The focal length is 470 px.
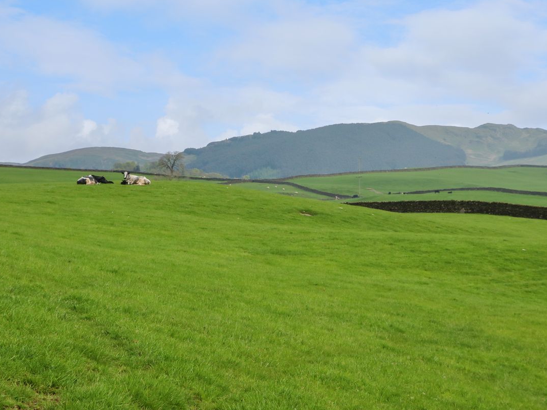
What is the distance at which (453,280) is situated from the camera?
3069 centimetres

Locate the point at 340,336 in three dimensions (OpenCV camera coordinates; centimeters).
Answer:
(220, 435, 1605)

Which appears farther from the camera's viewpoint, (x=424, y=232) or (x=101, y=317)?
(x=424, y=232)

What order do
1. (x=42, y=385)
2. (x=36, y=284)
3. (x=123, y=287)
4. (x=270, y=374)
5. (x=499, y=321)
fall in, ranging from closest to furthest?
(x=42, y=385) < (x=270, y=374) < (x=36, y=284) < (x=123, y=287) < (x=499, y=321)

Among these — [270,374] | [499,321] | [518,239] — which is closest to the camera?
[270,374]

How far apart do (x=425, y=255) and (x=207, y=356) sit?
2731cm

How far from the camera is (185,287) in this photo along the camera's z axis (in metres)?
18.1

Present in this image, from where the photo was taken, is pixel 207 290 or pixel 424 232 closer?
pixel 207 290

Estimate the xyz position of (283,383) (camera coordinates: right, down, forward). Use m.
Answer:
(0.21, 4.03, 10.96)

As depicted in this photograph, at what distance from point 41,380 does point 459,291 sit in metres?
25.1

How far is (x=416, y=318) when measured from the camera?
68.6 feet

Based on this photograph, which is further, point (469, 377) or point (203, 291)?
point (203, 291)

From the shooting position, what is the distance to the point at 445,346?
58.4 ft

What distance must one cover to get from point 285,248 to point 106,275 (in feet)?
58.3

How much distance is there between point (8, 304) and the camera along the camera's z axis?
35.4 feet

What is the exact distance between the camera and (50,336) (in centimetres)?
959

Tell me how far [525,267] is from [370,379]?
26986mm

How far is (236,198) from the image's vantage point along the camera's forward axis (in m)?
53.3

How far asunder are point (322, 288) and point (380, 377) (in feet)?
35.1

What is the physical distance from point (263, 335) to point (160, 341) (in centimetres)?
392

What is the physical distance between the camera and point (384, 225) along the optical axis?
162ft

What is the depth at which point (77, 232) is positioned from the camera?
28.8m

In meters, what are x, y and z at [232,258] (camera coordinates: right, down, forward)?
(-2.44, 3.13, 27.82)
